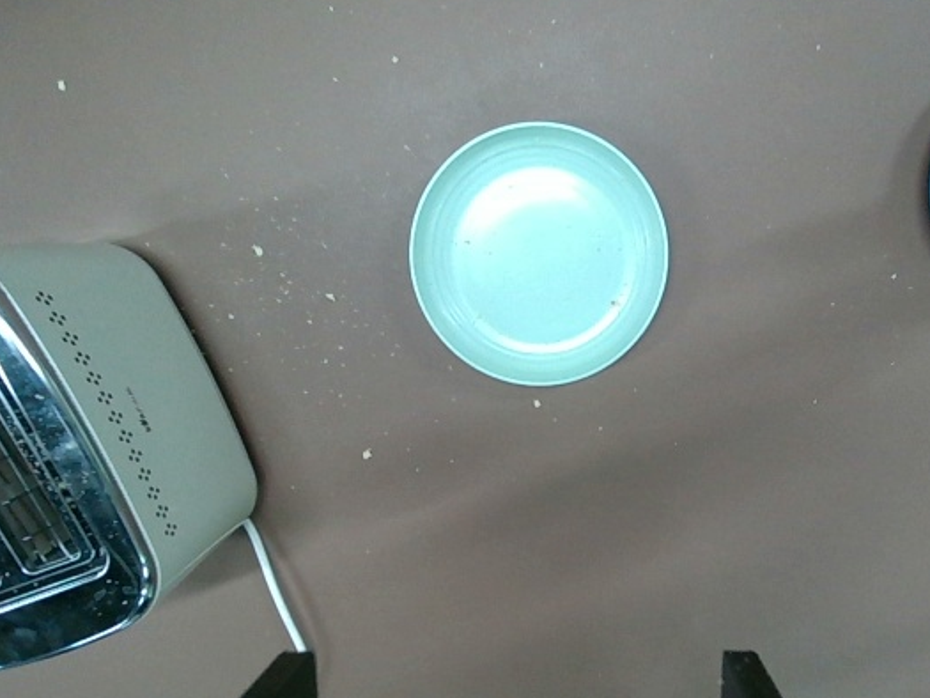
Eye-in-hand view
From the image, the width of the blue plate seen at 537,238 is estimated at 0.198 metres.
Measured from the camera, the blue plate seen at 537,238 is 0.537 metres away.
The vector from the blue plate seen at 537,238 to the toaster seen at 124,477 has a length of 0.325 metres.
